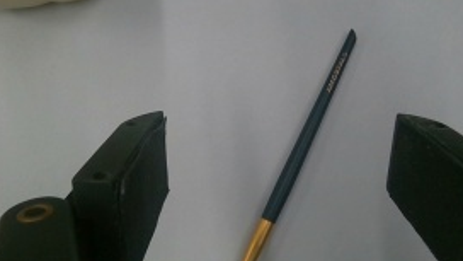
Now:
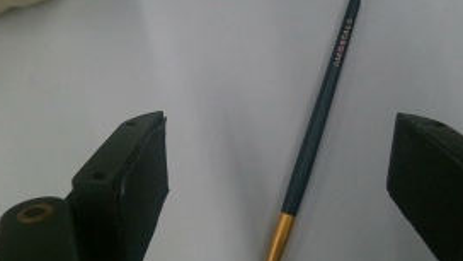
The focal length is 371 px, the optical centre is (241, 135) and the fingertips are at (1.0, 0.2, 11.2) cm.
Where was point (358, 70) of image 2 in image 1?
[348, 98]
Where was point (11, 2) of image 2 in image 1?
out of view
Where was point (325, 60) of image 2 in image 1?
[320, 84]
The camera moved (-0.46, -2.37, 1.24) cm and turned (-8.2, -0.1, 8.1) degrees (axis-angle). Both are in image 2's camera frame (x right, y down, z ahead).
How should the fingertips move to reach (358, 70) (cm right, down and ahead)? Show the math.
Same point in image 1: (348, 98)
Lens distortion: small
With the camera's turn undone = (348, 98) rotated by (8.2, 0.1, -8.1) degrees = (341, 28)
Parallax in y = 28 − 70 = -42 px
Pixels from centre = 28 − 135 = -107 px
Depth = (focal length × move down − pixels from centre × move ahead) / parallax = (371 × (-2.37) − (-107) × 1.24) / (-42) = (-879.27 − (-132.68)) / (-42) = -746.59 / (-42) = 17.8 cm
Right of the camera = (x − centre x) × depth / focal length = (358 − 241) × 17.8 / 371 = 5.6 cm
Down from the camera = (y − centre y) × depth / focal length = (70 − 135) × 17.8 / 371 = -3.1 cm
Offset = (right, down, depth) − fingertips = (5.6, -3.1, 17.8) − (1.0, 0.2, 11.2) = (4.6, -3.3, 6.6) cm
Between the fingers? no
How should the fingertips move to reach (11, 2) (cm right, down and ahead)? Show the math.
Same point in image 1: out of view, so can't triangulate
Estimated depth ≈ 16.7 cm
Right of the camera = (x − centre x) × depth / focal length = (11 − 241) × 16.7 / 371 = -10.4 cm
Down from the camera = (y − centre y) × depth / focal length = (2 − 135) × 16.7 / 371 = -6.0 cm
Offset = (right, down, depth) − fingertips = (-10.4, -6.0, 16.7) − (1.0, 0.2, 11.2) = (-11.4, -6.2, 5.5) cm
Between the fingers? no
